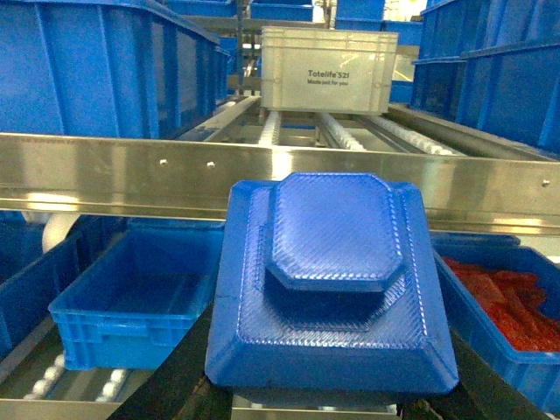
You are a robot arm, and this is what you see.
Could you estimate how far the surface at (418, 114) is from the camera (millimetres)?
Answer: Approx. 930mm.
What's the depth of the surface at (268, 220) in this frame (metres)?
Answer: Approx. 0.068m.
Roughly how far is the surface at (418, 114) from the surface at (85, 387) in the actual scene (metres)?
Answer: Approx. 1.021m.
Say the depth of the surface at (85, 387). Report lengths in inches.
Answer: Approx. 29.7in.
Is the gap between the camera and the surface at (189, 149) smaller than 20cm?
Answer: Nope.
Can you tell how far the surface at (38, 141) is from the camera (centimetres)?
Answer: Approx. 40.7cm.
